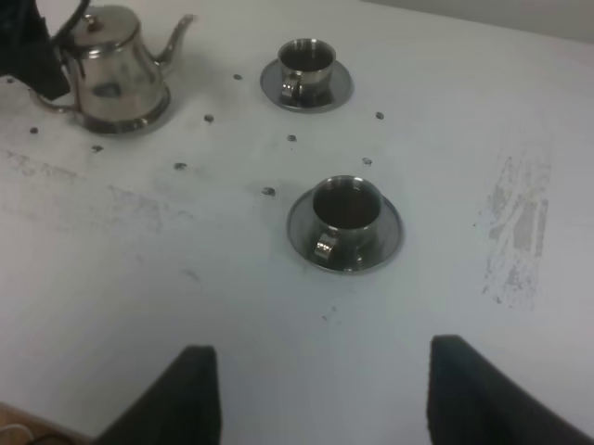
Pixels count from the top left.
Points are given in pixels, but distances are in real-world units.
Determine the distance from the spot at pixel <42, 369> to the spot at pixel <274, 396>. 160 millimetres
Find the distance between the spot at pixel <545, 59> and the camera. 633 millimetres
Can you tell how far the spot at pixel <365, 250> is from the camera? 438 millimetres
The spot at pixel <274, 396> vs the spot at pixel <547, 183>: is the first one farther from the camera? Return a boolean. false
